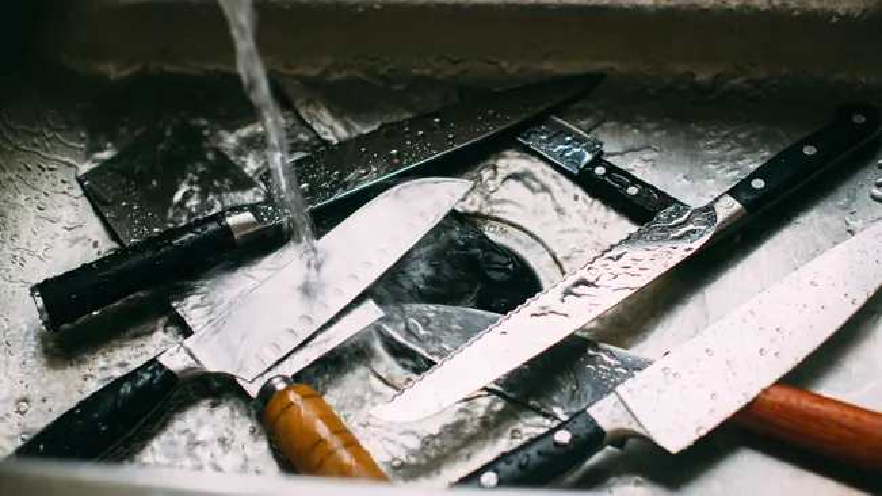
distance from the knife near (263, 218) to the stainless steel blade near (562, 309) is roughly 16.7 centimeters
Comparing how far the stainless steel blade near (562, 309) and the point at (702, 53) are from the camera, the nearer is the stainless steel blade near (562, 309).
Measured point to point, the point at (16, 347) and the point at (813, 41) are 46.3 centimeters apart.
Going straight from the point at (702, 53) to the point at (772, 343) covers 22.0 centimeters.
